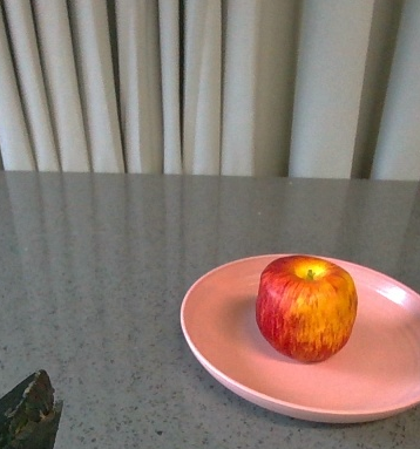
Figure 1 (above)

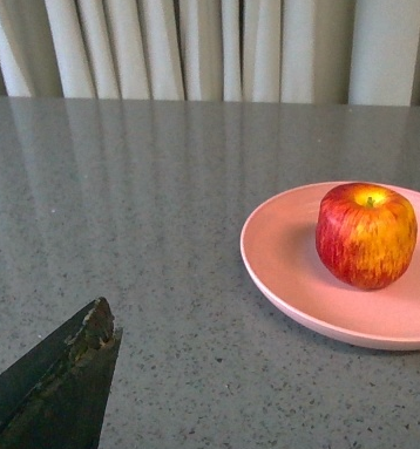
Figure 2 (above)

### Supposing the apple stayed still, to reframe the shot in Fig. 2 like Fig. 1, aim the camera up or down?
Up

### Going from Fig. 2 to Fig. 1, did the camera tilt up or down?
Up

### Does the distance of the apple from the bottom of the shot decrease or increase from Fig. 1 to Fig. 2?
Increase

